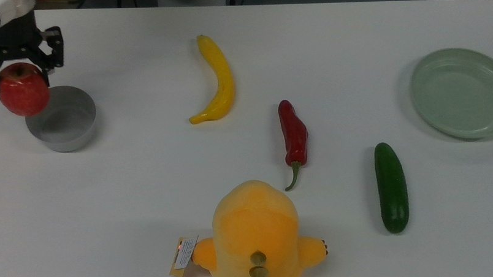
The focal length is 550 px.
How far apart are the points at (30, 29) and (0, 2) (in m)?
0.084
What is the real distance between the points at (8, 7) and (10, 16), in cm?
1.6
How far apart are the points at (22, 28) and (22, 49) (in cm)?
5.5
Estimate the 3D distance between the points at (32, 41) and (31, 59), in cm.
3.0
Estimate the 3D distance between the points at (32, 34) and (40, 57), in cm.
6.3
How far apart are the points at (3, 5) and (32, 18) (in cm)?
7.0
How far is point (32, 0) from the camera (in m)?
0.712
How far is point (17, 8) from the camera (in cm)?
69.6
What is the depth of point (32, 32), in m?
0.759
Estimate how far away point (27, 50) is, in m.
0.789
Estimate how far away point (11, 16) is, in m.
0.696
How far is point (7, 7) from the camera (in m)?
0.678
